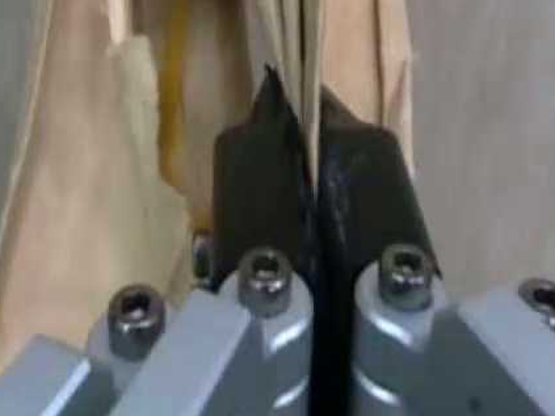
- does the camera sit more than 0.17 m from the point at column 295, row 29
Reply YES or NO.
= NO
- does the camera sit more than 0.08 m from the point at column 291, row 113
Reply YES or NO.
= YES
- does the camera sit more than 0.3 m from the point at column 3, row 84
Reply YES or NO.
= NO
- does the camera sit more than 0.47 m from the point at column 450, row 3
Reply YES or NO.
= NO
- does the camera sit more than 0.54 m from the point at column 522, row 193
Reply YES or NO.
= NO
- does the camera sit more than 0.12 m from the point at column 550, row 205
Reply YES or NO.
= YES
